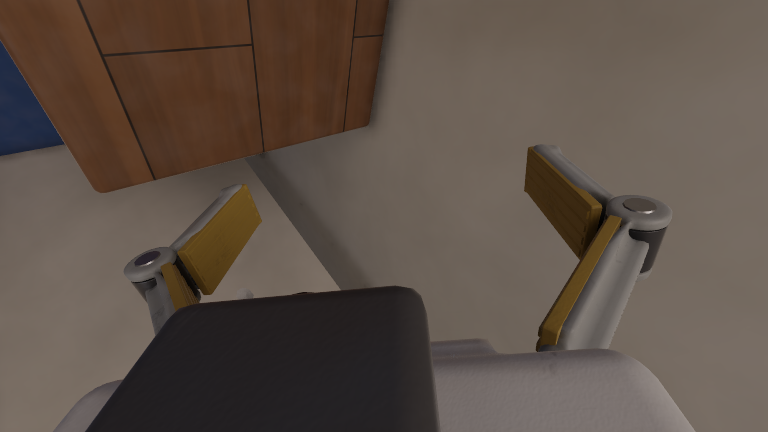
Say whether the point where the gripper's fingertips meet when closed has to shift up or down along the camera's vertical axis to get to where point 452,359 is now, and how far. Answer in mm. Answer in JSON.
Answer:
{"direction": "down", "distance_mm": 39}

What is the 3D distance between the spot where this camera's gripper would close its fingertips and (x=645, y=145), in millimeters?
260

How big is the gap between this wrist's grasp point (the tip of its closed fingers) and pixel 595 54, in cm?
25.6

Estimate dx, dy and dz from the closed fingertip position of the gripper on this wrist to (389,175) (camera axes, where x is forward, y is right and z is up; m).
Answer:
(0.424, 0.010, 0.059)

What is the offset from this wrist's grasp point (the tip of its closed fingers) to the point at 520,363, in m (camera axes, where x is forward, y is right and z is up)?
(-0.123, 0.021, -0.038)

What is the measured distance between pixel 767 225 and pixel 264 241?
0.842 metres

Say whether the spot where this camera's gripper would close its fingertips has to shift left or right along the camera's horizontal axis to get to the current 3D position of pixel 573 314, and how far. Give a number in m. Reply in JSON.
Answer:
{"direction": "right", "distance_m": 0.044}

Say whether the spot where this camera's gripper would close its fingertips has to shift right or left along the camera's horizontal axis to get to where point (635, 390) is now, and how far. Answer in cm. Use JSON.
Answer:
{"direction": "right", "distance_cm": 3.3}

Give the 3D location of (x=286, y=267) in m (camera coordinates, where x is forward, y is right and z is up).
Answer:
(0.794, -0.239, -0.126)

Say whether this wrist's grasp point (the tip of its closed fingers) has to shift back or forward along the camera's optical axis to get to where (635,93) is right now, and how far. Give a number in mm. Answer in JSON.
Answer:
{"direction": "forward", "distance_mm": 105}

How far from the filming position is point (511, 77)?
355 millimetres

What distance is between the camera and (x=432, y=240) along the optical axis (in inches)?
22.25

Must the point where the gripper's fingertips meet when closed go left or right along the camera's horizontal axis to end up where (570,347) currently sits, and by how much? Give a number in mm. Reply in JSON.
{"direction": "right", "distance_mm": 42}

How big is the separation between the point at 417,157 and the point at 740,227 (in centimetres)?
36.3

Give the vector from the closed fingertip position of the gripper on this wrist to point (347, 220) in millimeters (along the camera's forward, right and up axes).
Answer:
(626, -90, -27)

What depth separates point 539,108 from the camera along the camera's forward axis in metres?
0.344

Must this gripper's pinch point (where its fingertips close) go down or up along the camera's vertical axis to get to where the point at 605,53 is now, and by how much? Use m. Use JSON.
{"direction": "up", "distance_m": 0.126}

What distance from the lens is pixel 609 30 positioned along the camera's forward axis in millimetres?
276

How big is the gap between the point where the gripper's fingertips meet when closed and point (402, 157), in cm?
38.7

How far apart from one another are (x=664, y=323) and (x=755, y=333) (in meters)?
0.061
